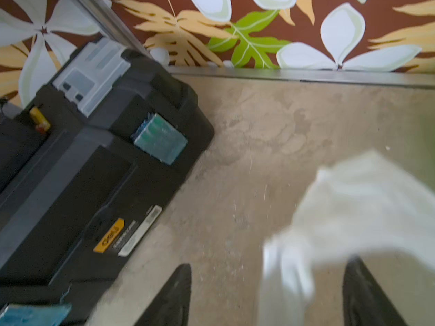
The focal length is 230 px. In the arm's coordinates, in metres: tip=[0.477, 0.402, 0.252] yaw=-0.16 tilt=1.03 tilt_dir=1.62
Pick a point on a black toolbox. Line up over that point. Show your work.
Black toolbox: pixel (62, 188)
Spot straight below the gripper: (311, 285)
Offset right in the image: about -0.242 m
Offset up in the image: about 0.083 m
Image right, in the arm's axes = (cos(yaw), sin(yaw)) = (cos(-0.16), sin(-0.16)) = (0.987, -0.159)
Image up, in the arm's axes = (-sin(yaw), cos(yaw)) = (0.159, 0.987)
Move = offset right * image right + offset up * image up = -0.242 * (0.987, -0.159) + 0.083 * (0.159, 0.987) = (-0.226, 0.120) m
Goal = tip + move = (0.477, 0.402) + (-0.226, 0.120) = (0.251, 0.522) m
Length of the move = sqrt((-0.226)^2 + 0.120^2) = 0.256 m
Lined up to begin with (within 0.02 m)? 0.256 >= 0.02, so no
